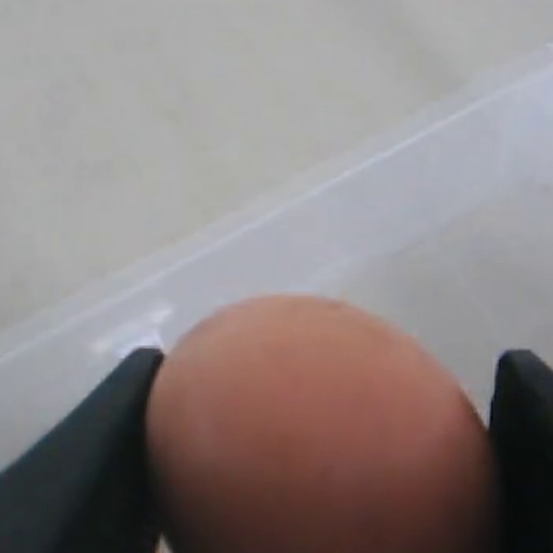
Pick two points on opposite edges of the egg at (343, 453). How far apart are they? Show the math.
Physical span ≈ 4.1 cm
Edge pixels: (149, 453), (491, 453)
Apparent span = 491 - 149 = 342 px
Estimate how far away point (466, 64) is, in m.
0.366
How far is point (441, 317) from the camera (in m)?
0.293
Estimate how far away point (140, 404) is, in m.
0.099
